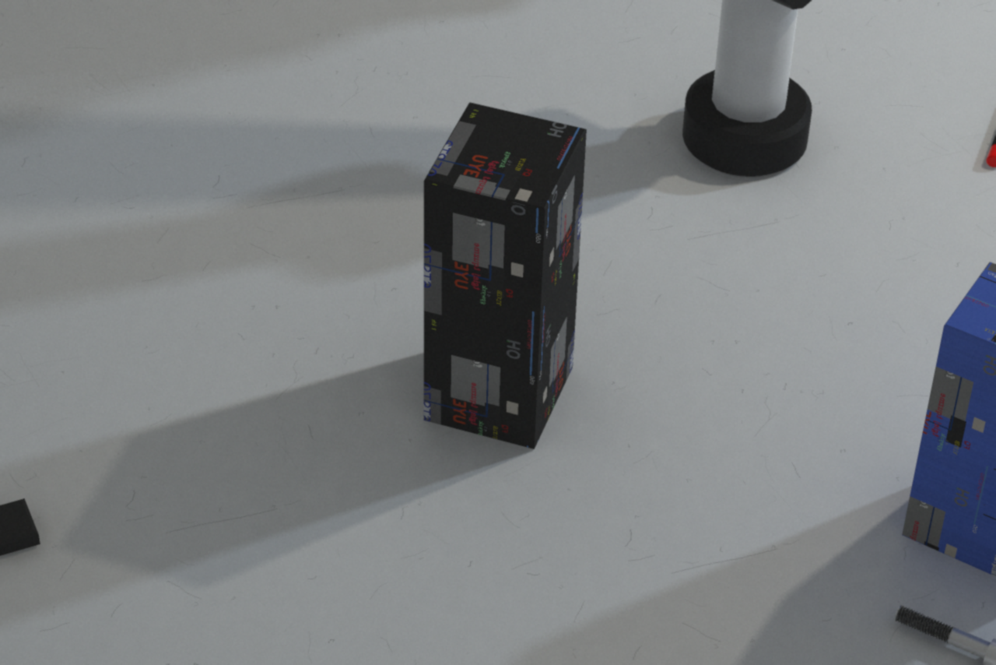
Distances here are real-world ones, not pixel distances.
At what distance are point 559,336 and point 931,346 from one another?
24.6 cm

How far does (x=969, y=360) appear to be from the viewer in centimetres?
128.4

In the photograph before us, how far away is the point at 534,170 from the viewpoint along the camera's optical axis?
1330mm

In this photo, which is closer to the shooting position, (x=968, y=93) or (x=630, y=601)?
(x=630, y=601)

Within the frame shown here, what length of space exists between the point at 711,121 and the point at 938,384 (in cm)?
35.9

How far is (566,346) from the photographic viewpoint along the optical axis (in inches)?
57.11

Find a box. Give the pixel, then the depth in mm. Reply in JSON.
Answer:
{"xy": [501, 272], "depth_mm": 1349}

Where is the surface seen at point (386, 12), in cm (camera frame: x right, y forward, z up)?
(-8.0, 175.0, 23.0)

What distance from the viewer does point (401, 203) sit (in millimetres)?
1596

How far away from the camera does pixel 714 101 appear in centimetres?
162.1

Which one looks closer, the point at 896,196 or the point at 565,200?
the point at 565,200

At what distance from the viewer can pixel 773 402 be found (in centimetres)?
146.8

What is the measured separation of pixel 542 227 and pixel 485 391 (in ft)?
0.452

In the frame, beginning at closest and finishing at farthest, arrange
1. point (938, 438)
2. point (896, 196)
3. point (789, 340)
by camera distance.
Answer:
point (938, 438) < point (789, 340) < point (896, 196)

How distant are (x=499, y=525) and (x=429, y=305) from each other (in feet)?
0.431

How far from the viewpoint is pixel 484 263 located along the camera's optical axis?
4.426 ft

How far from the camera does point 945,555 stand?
1.381 m

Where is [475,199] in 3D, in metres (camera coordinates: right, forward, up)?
(-0.012, 1.320, 0.072)
